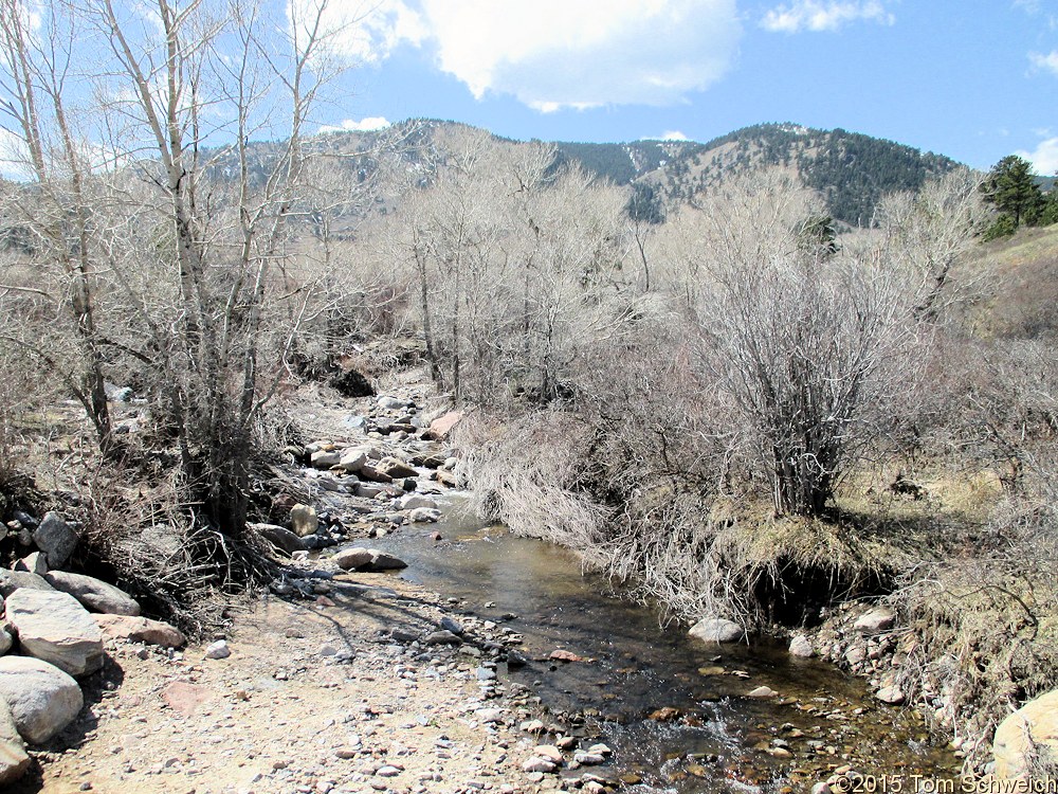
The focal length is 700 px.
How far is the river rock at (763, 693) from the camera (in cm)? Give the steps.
Endpoints: (747, 693), (779, 693)
Physical size ≈ 28.9 cm
Apparent size = 779 - 747 = 32 px
Distance from the camera = focal length · physical size / apparent size = 700 · 28.9 / 32 = 632.2 cm
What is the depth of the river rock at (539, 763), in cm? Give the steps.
Endpoints: (521, 764), (556, 764)
Physical size ≈ 25.5 cm
Apparent size = 556 - 521 = 35 px
Distance from the camera = focal length · physical size / apparent size = 700 · 25.5 / 35 = 510.0 cm
